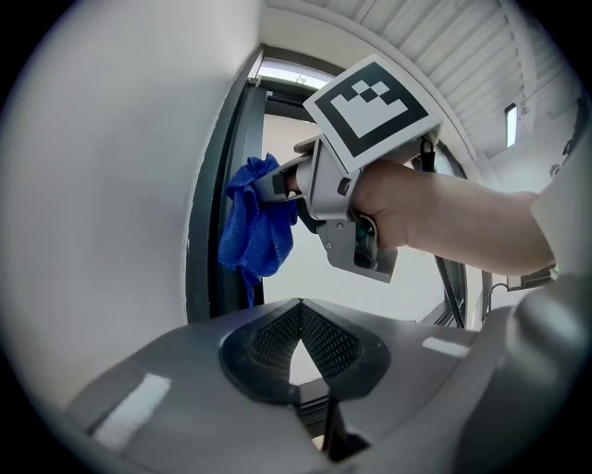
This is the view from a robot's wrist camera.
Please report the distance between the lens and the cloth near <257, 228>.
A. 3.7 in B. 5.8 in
B. 5.8 in
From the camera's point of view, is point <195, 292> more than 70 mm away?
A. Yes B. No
A. Yes
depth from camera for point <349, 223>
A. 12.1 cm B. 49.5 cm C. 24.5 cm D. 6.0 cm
A. 12.1 cm
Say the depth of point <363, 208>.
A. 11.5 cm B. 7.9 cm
A. 11.5 cm
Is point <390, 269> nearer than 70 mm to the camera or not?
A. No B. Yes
A. No
